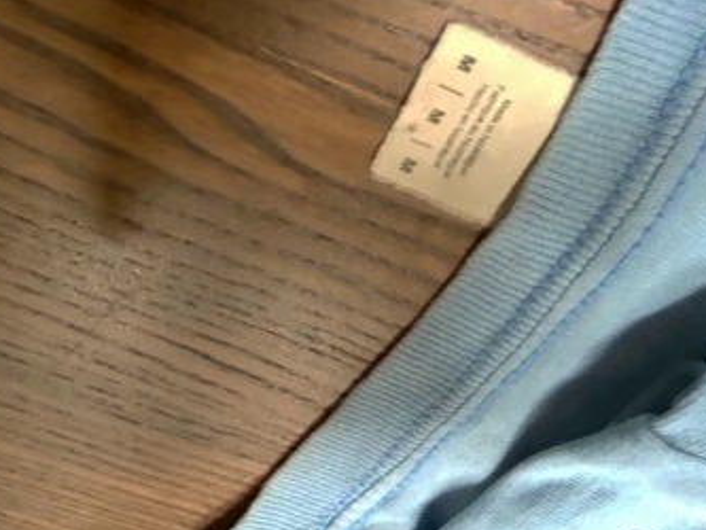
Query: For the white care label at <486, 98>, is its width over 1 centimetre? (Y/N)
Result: Y
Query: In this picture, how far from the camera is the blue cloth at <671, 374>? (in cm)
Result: approx. 13.3 centimetres
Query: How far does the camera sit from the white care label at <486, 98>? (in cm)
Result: approx. 10.6 centimetres
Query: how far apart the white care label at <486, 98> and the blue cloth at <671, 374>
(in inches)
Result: approx. 2.7 inches
